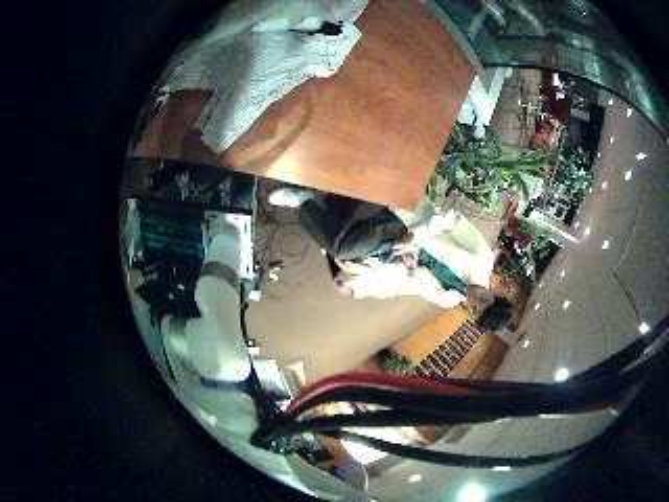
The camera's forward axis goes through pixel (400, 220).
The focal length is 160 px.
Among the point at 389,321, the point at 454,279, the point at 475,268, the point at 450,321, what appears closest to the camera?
the point at 475,268

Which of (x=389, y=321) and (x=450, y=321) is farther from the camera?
(x=450, y=321)

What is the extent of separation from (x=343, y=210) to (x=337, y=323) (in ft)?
5.422

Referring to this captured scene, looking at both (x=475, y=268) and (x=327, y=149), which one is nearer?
(x=327, y=149)

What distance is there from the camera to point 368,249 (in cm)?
73.1

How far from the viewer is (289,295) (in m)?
1.192

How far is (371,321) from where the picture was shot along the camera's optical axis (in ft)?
7.646

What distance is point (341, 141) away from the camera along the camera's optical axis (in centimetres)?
30.3

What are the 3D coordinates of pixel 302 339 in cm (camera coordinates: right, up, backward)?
(-130.0, -155.9, -151.1)

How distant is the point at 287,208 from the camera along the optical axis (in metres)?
0.913

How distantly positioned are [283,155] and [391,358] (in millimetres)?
4771

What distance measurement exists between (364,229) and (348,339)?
2.547m

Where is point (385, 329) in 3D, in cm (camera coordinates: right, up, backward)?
(-32.3, -225.5, -285.3)

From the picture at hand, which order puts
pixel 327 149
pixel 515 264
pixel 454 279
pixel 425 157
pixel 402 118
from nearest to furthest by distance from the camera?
pixel 327 149 < pixel 402 118 < pixel 425 157 < pixel 454 279 < pixel 515 264

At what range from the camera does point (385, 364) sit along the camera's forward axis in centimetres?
308.5

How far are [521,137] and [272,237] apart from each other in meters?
4.596

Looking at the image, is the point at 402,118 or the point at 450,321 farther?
the point at 450,321

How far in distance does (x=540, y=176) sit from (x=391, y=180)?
2.053ft

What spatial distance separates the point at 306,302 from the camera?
1345 mm

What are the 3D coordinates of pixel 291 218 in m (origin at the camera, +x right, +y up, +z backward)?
(-0.768, 0.017, -0.962)

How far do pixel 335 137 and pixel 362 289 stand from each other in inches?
28.91

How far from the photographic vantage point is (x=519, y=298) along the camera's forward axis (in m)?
4.792

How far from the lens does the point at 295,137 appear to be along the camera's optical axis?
0.795 ft
